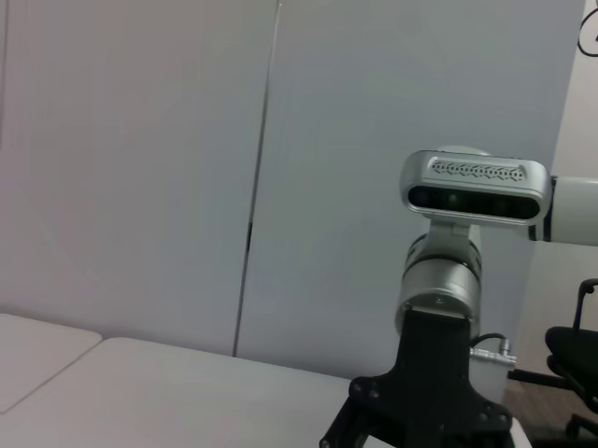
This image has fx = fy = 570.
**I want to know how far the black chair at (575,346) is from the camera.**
approximately 1.80 m

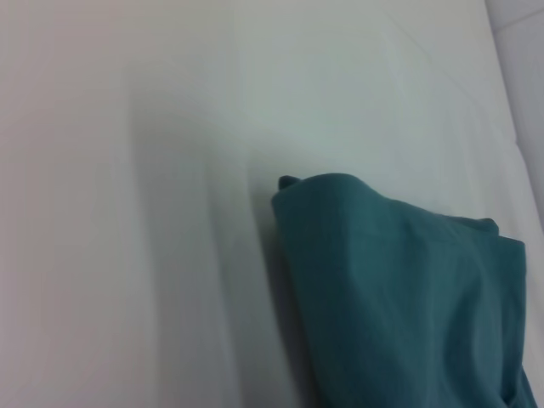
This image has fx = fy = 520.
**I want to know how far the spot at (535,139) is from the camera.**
approximately 0.76 m

